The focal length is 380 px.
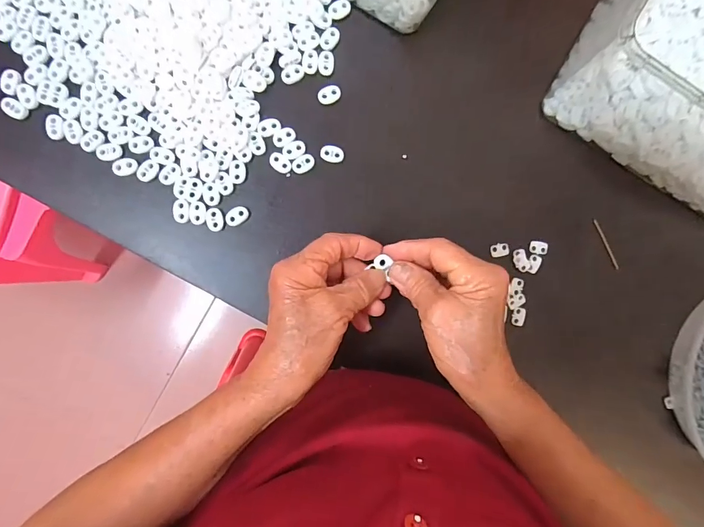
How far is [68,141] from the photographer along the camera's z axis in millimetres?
357

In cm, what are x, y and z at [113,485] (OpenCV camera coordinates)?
(-15.5, 14.4, 24.6)

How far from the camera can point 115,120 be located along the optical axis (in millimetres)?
359

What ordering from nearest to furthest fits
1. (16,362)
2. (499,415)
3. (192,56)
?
(499,415)
(192,56)
(16,362)

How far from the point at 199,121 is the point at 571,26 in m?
0.383

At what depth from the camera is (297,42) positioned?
1.204 ft

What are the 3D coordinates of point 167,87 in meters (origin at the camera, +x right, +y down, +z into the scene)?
(-0.172, -0.164, 0.353)

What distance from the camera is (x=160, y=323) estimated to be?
2101 mm

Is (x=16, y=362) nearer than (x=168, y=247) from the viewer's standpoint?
No

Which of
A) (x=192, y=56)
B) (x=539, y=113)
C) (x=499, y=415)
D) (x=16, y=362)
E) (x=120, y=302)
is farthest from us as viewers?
(x=120, y=302)

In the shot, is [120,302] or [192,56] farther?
[120,302]

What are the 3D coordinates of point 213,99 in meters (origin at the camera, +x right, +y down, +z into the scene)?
(-0.131, -0.155, 0.358)

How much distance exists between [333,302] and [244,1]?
302 millimetres

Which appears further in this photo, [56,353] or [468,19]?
[56,353]

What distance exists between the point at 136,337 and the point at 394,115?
206.1 centimetres

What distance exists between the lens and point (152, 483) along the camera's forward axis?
24.0 cm

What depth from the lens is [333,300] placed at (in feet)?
0.816

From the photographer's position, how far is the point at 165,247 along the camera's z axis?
0.365 meters

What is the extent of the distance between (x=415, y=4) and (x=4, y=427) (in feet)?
6.784

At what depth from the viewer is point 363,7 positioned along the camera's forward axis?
0.371 metres

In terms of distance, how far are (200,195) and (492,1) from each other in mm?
340

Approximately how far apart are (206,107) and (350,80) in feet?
0.462

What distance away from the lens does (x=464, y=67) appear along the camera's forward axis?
0.382m
